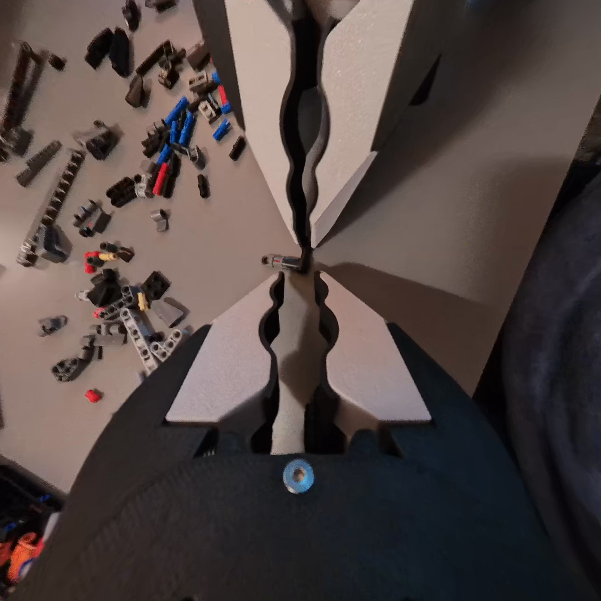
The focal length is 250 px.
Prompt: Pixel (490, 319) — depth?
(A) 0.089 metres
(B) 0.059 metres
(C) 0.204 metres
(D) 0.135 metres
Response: D

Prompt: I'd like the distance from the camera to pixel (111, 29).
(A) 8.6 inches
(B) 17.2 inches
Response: A

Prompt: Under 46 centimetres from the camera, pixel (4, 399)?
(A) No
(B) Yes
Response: B

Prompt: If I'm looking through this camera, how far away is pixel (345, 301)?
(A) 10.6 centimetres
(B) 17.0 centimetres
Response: A

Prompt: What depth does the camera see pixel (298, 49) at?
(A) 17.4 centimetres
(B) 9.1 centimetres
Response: B

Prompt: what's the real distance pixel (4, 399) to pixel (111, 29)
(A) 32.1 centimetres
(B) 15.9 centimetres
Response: A

